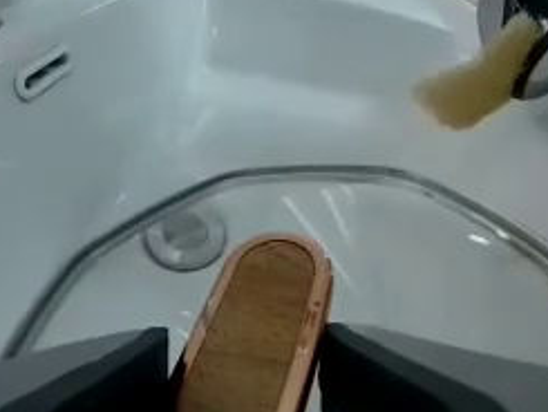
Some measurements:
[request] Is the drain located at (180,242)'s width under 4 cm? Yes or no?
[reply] no
